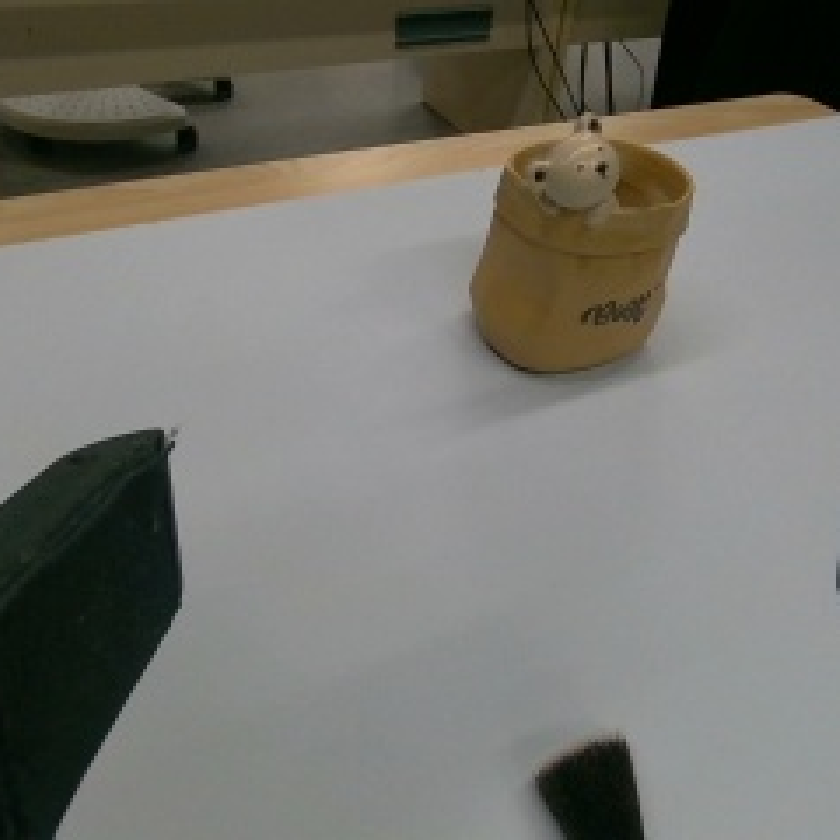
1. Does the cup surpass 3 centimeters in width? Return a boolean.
True
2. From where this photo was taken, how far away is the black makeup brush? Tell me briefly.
Estimated at 19.7 centimeters.
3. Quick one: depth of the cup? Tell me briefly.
It's 29.4 centimeters away.
